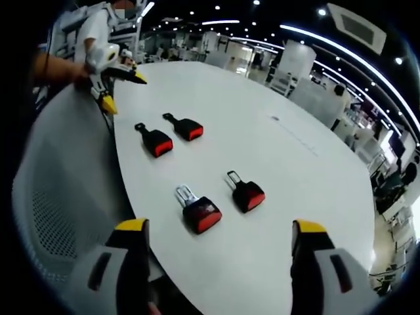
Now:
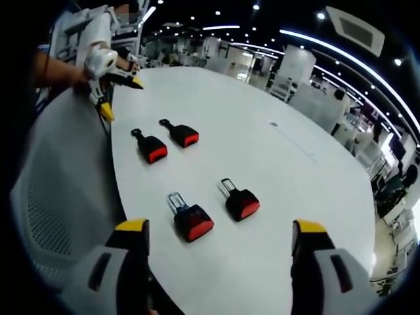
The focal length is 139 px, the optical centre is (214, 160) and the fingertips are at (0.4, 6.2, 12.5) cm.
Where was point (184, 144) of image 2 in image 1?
[188, 138]
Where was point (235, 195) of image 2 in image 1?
[241, 187]
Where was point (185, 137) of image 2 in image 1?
[189, 131]
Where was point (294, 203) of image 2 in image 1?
[297, 196]
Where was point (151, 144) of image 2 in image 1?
[156, 137]
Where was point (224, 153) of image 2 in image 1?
[228, 146]
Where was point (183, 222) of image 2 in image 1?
[191, 214]
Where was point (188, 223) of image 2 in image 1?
[196, 215]
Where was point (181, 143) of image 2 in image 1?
[186, 136]
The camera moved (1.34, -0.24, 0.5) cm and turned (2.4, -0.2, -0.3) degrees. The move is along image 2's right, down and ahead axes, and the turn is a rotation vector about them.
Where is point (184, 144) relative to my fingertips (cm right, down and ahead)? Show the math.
Match in image 1: (188, 138)
Lens distortion: small
With the camera's turn undone = (188, 138) rotated by (-2.4, 0.2, 0.3) degrees = (189, 144)
Shift in x = 189 - 184 = 5 px, too small to triangulate
Depth ≈ 32.8 cm
Right of the camera ≈ -7.4 cm
Down from the camera ≈ -3.9 cm
From the fingertips = (right, down, depth) - fingertips = (-7.4, -3.9, 32.8) - (0.4, 6.2, 12.5) = (-7.8, -10.1, 20.3) cm
If I closed now, would that point be between the fingertips? no
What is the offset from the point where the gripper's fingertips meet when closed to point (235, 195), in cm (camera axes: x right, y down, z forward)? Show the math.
Match in image 1: (241, 187)
Lens distortion: small
With the camera's turn undone = (241, 187) rotated by (-2.4, 0.2, 0.3) degrees = (242, 193)
Shift in x = 242 - 235 = 7 px, too small to triangulate
Depth ≈ 24.2 cm
Right of the camera = (x - centre x) * depth / focal length = (235 - 214) * 24.2 / 139 = 3.7 cm
Down from the camera = (y - centre y) * depth / focal length = (195 - 160) * 24.2 / 139 = 6.1 cm
From the fingertips = (right, down, depth) - fingertips = (3.7, 6.1, 24.2) - (0.4, 6.2, 12.5) = (3.3, -0.1, 11.7) cm
If I closed now, would that point be between the fingertips? no
